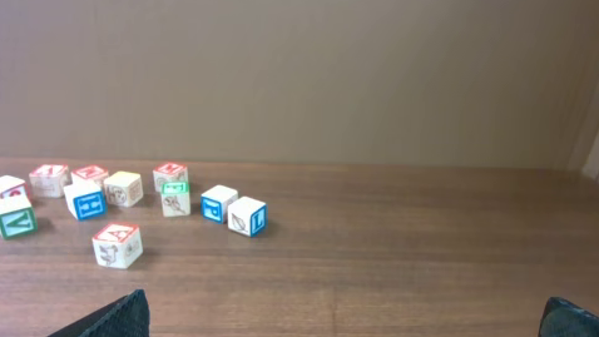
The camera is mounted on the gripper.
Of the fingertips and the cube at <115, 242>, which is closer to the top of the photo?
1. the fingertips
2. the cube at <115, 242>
2
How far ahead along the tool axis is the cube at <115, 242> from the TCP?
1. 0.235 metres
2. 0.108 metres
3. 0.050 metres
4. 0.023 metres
1
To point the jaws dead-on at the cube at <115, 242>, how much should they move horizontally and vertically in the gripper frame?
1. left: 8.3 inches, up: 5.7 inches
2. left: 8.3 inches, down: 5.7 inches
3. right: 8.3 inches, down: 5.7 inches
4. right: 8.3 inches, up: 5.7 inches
2
